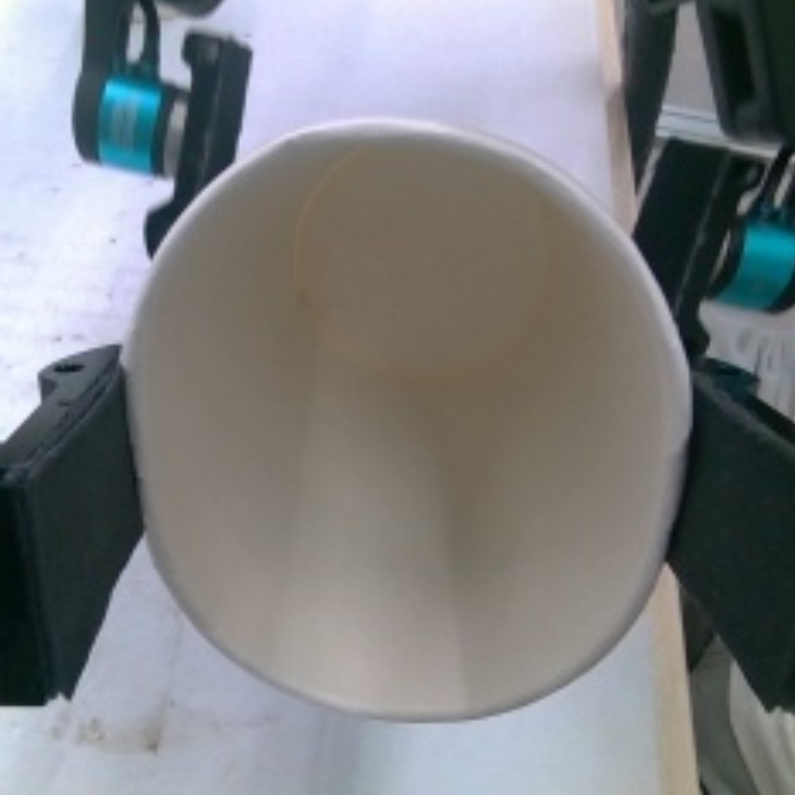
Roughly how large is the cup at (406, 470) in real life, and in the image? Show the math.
True span ≈ 7.7 cm
Edges: (406, 124), (406, 718)
Span in pixels = 718 - 124 = 594 px
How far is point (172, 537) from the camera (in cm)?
10.2
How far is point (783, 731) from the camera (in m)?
0.271
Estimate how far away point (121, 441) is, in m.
0.094
